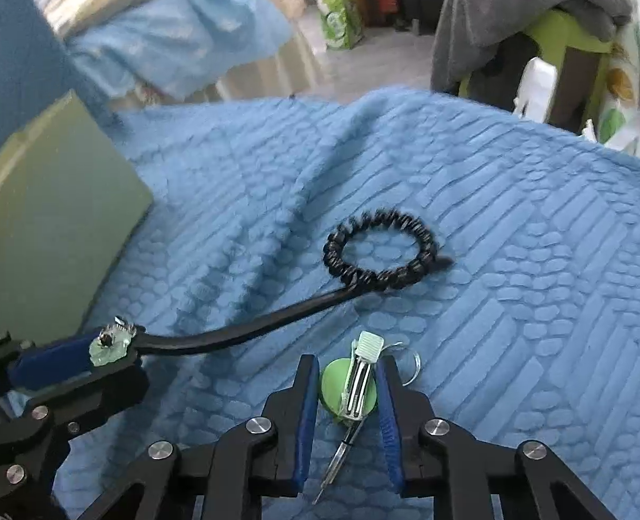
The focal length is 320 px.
farther one between pixel x=517, y=261 and the silver clip at x=359, y=386:
pixel x=517, y=261
how much farther pixel x=177, y=329 is than pixel x=411, y=455 (centimeters):
8.9
distance from camera to pixel x=508, y=456 (centimeters):
6.0
pixel x=540, y=250 observed depth (centimeters):
14.3
depth reading for pixel x=154, y=274 (centimeters):
18.7
pixel x=223, y=19 depth (centimeters):
45.7
pixel x=223, y=19 / the silver clip at x=359, y=386 distance (centimeters):
63.4
